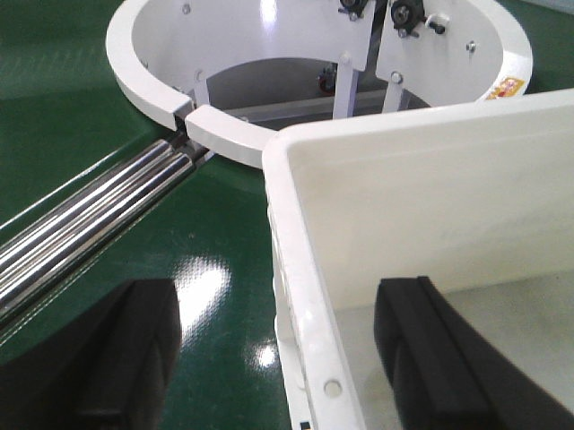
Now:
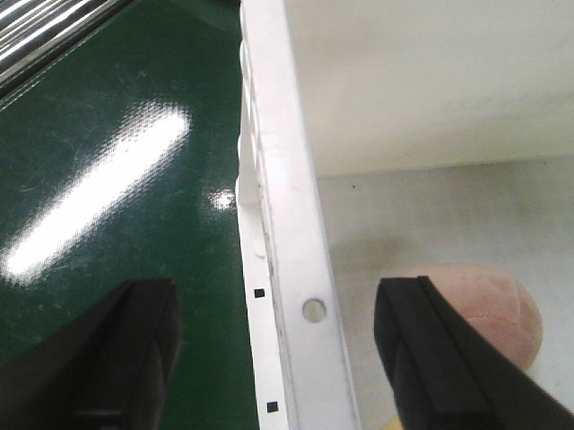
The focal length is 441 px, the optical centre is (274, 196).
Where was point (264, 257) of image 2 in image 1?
[304, 388]
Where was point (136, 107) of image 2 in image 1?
[187, 263]
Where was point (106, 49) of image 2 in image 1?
[162, 220]
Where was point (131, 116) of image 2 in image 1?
[183, 270]
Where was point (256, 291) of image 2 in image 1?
[301, 424]
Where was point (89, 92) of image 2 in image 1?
[148, 255]
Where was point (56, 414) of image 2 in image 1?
on the gripper
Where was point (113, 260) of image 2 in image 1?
[169, 403]
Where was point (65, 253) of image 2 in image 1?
hidden
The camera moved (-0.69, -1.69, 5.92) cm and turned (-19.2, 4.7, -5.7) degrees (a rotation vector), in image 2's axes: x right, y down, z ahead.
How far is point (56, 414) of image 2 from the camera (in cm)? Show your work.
Same point in image 1: it moves with the camera, so can't triangulate
Depth by eye ≈ 6.6 cm
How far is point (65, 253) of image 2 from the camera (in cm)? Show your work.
Same point in image 1: hidden, so can't triangulate
Depth by eye ≈ 33.7 cm
